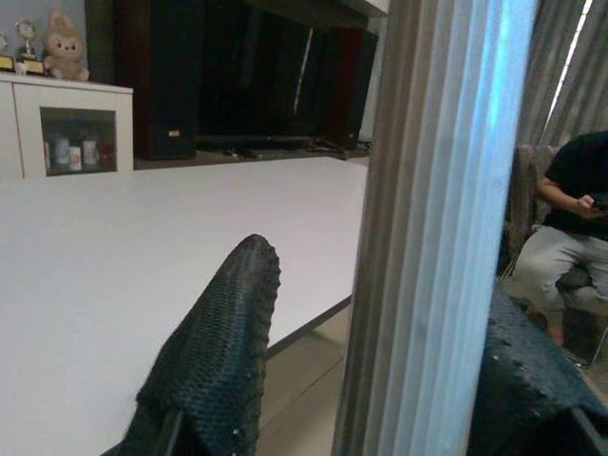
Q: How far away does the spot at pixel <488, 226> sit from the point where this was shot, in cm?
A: Around 6.1 centimeters.
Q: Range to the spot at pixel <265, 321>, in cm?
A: Around 7.4 centimeters.
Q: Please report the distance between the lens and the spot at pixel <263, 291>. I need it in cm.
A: Around 7.8 centimeters.
